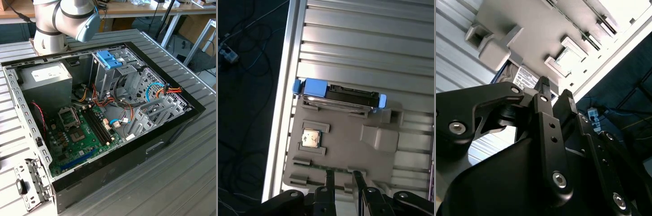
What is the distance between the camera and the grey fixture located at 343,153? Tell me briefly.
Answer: The depth of the grey fixture located at 343,153 is 14.3 in.
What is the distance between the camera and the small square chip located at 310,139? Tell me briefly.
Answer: The depth of the small square chip located at 310,139 is 13.9 in.
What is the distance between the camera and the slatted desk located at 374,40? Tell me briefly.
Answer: The depth of the slatted desk located at 374,40 is 15.1 in.
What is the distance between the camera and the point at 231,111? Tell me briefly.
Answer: The depth of the point at 231,111 is 47.2 in.
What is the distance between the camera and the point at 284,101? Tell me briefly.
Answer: The depth of the point at 284,101 is 15.1 in.
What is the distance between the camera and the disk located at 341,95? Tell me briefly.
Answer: The depth of the disk located at 341,95 is 8.7 in.
